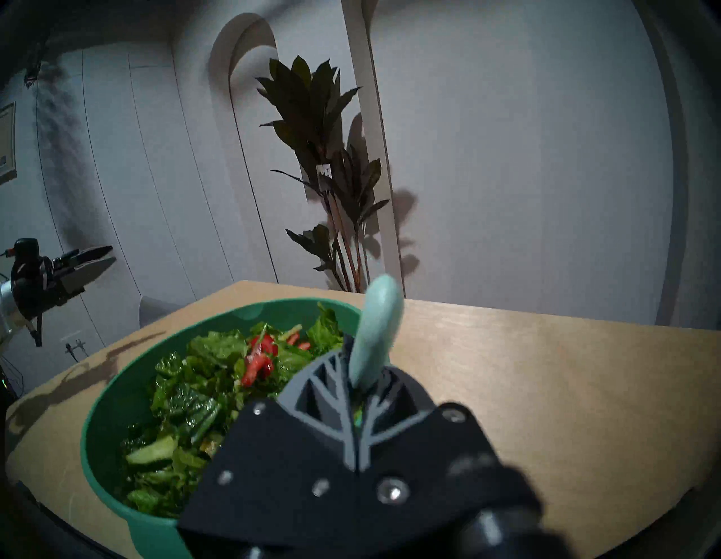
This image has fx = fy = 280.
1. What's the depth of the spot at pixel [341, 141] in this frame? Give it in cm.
140.9
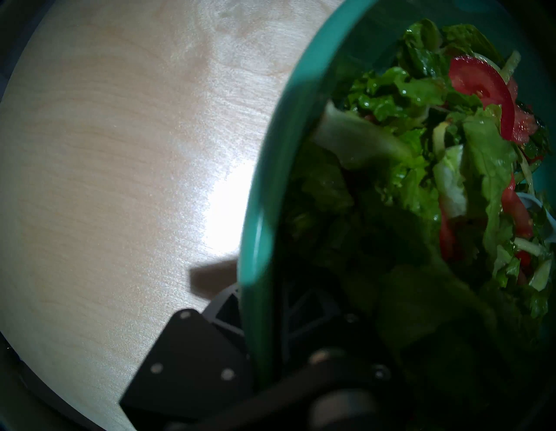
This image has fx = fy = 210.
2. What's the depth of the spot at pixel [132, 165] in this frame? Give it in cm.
12.7
